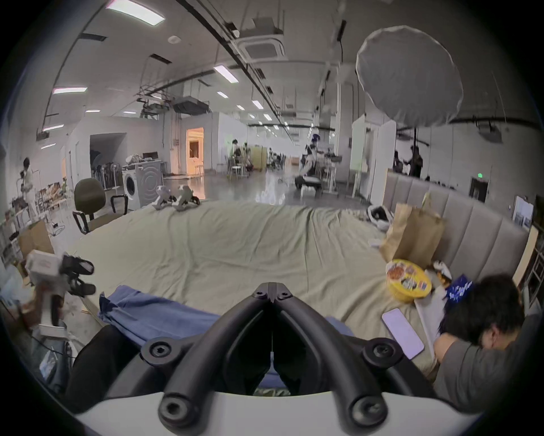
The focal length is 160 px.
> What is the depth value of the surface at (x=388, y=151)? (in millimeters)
~2220 mm
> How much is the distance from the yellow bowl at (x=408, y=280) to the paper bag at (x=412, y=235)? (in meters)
~0.181 m
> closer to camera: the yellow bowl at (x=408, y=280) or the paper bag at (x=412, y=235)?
The yellow bowl
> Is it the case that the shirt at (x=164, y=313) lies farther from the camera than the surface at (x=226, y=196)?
No
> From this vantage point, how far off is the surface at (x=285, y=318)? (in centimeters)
~7.5 cm
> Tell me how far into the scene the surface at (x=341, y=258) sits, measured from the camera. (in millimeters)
~576 mm
